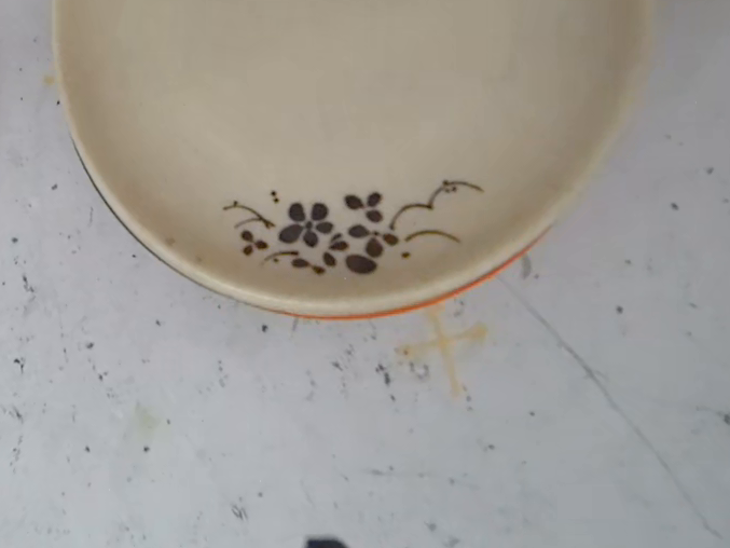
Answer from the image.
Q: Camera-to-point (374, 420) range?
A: approximately 24.4 cm
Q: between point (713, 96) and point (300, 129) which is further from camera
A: point (713, 96)
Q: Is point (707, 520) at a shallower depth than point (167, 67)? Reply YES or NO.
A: NO
